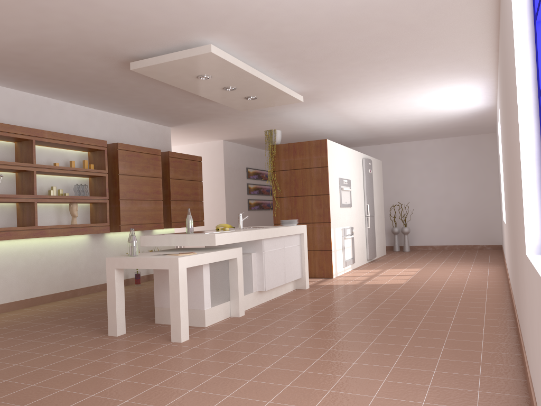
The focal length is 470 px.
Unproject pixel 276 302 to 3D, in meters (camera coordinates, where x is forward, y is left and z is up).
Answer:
(5.06, -0.07, -1.07)

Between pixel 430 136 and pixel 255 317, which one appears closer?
pixel 255 317

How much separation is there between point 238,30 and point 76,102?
10.2 ft

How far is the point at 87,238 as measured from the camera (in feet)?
20.4

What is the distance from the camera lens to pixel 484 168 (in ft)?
33.3

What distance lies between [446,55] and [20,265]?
5.17 m

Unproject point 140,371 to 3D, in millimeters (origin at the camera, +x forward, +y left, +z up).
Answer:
(2924, 810, -1050)

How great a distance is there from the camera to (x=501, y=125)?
5435mm

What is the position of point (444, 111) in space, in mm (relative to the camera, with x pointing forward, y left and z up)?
(7615, -2830, 1481)

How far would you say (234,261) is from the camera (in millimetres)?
4398

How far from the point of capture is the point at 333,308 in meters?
4.60

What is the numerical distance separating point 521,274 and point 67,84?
4.82m

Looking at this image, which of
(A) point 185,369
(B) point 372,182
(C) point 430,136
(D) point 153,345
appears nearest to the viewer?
(A) point 185,369

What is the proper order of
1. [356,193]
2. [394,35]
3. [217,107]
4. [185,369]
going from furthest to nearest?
[356,193] → [217,107] → [394,35] → [185,369]

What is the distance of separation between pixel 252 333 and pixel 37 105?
3.93m

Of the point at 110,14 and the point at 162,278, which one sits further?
the point at 162,278

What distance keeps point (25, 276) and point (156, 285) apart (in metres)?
2.09

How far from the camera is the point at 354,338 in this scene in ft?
11.4

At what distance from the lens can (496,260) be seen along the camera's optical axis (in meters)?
7.97

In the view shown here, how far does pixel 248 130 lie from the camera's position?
8522 mm

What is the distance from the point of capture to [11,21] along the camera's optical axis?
358cm

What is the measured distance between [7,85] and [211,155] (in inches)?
186

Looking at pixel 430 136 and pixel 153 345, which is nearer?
pixel 153 345
